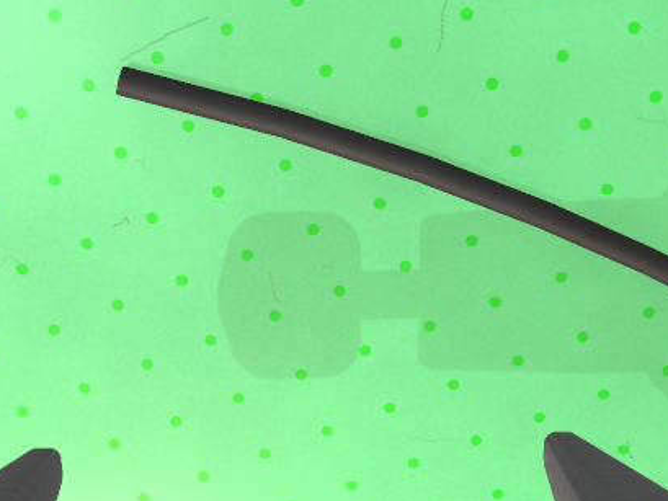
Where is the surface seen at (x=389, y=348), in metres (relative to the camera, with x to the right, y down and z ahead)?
(0.011, 0.020, 0.216)

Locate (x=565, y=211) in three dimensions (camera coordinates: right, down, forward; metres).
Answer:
(0.044, -0.007, 0.203)

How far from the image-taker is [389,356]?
0.710 feet

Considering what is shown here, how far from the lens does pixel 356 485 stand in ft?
0.742

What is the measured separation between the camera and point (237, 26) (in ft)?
0.636

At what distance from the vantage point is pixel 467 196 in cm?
20.1

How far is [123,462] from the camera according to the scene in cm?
22.3

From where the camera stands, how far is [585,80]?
19.8 cm

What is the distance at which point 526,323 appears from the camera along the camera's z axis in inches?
8.45

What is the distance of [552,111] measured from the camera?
0.200 metres

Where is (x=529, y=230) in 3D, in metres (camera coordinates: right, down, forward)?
(0.038, -0.004, 0.208)

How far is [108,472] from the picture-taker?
0.735 feet
